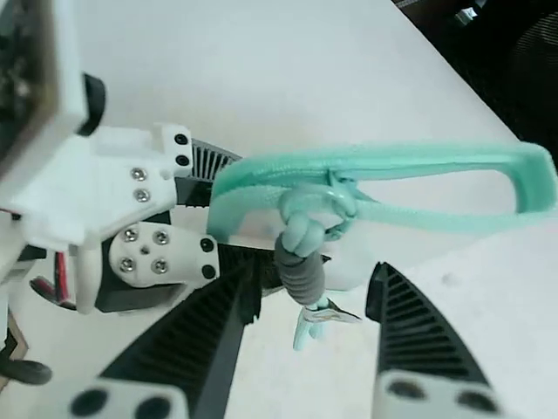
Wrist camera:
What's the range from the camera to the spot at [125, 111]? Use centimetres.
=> The spot at [125, 111] sits 35.1 cm from the camera.
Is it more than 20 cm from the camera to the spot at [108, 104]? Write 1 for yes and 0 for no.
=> 1
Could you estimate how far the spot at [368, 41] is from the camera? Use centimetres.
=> From where the picture was taken, the spot at [368, 41] is about 45.5 cm away.
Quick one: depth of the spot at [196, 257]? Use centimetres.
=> The spot at [196, 257] sits 15.8 cm from the camera.
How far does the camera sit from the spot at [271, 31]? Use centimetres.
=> The camera's distance to the spot at [271, 31] comes out to 42.8 cm.
